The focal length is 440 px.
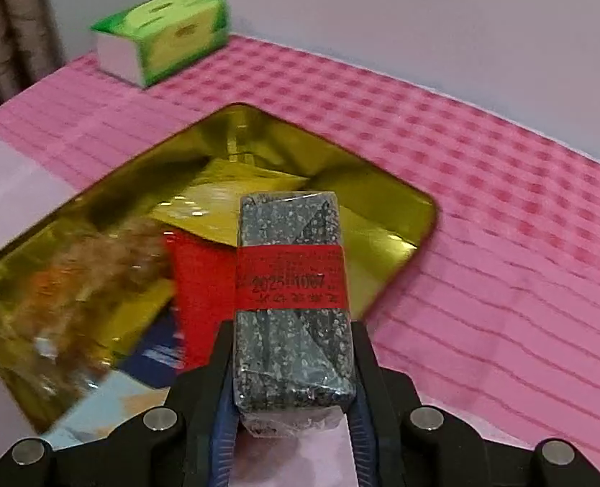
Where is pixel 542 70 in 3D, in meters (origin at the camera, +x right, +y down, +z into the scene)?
(0.228, -0.159, 0.348)

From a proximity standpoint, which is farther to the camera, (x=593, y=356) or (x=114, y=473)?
(x=593, y=356)

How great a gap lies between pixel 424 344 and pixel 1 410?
0.824 feet

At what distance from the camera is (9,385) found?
167 millimetres

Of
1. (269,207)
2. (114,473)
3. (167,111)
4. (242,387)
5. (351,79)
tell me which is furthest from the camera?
(351,79)

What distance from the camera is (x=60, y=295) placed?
0.643ft

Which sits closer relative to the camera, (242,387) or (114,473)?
(114,473)

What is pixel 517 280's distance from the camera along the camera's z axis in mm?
273

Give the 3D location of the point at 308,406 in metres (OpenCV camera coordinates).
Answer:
(0.002, 0.035, 0.091)

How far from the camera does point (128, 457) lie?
0.067 metres

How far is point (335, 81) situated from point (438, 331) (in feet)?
0.949

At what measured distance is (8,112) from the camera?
40.6cm

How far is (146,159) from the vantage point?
0.278 meters

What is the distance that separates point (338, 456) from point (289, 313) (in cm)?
13.9

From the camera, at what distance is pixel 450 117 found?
396 mm

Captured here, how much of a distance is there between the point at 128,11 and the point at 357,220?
1.175 ft

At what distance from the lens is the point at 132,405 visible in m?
0.167

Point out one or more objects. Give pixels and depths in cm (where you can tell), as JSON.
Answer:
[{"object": "gold tin", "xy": [408, 222], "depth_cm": 27.5}, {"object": "green tissue box", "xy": [165, 35], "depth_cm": 40.7}, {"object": "red band", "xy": [293, 294]}]
